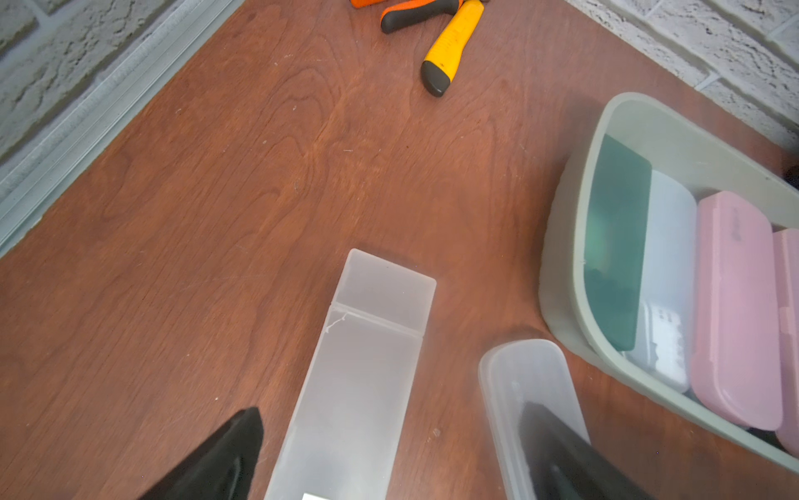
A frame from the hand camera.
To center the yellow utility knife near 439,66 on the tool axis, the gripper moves 5 centimetres right and 12 centimetres up.
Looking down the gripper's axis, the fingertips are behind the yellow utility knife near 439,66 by 27 centimetres.
